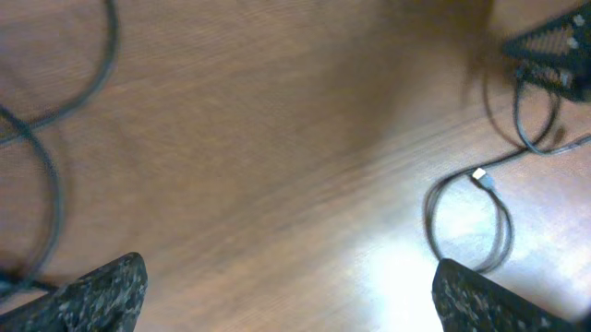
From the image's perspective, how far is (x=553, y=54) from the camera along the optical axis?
0.987 feet

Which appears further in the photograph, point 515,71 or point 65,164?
point 515,71

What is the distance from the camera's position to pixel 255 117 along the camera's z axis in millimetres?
309

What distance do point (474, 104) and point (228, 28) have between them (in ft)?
1.04

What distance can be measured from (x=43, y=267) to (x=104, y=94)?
160 mm

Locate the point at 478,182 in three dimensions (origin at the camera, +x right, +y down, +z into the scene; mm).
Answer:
(234, 20, 381)

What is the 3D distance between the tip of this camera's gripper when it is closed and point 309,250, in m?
0.23

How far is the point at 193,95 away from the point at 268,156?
0.10 meters

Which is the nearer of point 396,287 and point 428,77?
point 396,287

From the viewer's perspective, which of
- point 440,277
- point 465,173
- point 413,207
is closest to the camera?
point 440,277

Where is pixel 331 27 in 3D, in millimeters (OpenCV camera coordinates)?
(39, -157, 336)

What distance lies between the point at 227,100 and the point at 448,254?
316 mm

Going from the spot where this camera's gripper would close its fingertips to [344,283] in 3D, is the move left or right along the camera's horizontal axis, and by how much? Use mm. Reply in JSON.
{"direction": "right", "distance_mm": 54}

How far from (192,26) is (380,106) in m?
0.22

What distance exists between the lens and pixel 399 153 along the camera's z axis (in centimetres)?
35.2

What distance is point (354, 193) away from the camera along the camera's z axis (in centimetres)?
33.4

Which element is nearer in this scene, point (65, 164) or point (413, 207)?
point (65, 164)

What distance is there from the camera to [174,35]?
292 millimetres

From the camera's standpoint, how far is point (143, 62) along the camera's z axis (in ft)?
0.93

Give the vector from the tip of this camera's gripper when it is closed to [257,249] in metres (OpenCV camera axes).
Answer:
(-0.039, 0.050, 0.208)

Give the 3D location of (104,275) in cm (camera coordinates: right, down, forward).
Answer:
(-4.8, 2.7, 7.5)

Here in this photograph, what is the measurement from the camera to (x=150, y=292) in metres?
0.28

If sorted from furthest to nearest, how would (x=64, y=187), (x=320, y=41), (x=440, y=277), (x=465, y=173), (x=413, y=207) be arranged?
(x=465, y=173) > (x=413, y=207) > (x=320, y=41) > (x=64, y=187) > (x=440, y=277)

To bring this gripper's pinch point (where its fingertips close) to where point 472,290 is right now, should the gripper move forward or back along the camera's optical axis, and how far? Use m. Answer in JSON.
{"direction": "back", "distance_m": 0.017}

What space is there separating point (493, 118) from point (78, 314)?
46.0cm

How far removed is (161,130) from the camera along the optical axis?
285 millimetres

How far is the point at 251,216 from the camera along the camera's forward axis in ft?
1.00
